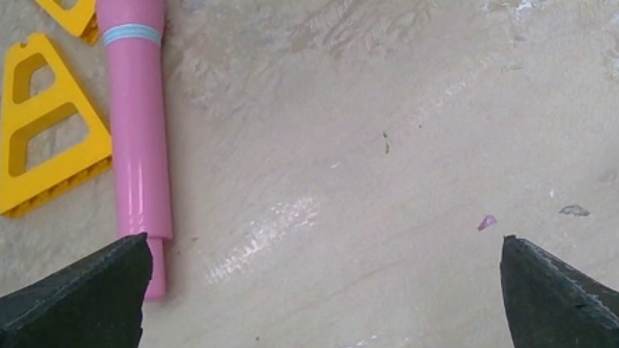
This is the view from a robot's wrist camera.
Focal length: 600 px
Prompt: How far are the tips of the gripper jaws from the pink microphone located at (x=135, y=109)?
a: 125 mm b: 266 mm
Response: b: 266 mm

